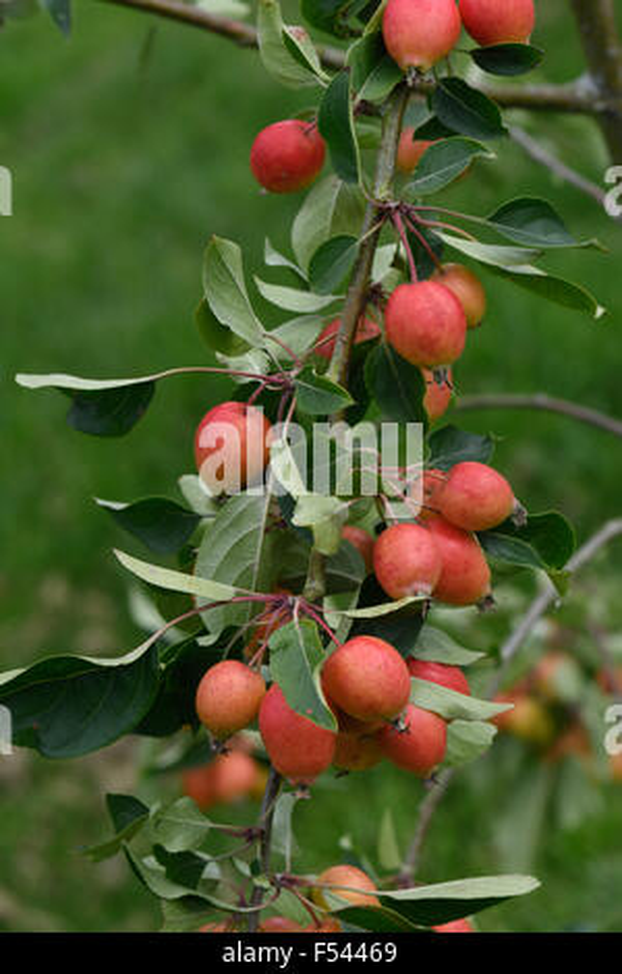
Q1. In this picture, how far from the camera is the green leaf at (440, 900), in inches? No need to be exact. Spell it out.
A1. twenty-six inches

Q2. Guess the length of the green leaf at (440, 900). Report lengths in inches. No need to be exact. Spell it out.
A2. three inches

